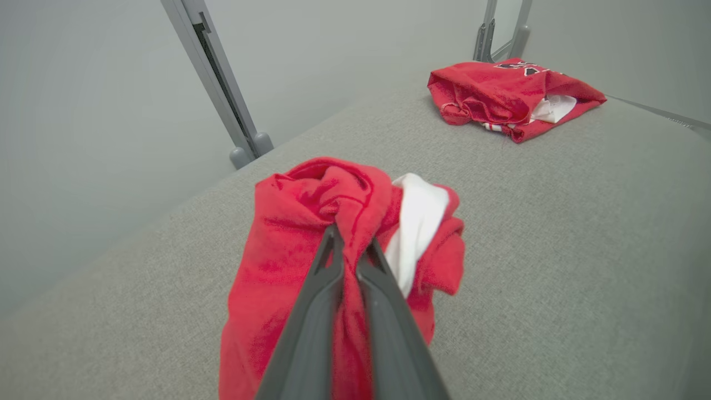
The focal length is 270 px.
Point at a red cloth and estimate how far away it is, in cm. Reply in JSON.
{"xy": [482, 92], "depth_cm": 35.3}
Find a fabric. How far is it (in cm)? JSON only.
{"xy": [569, 321], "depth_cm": 21.1}
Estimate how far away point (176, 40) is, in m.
0.461
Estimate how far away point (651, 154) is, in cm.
31.4
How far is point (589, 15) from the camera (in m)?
0.781
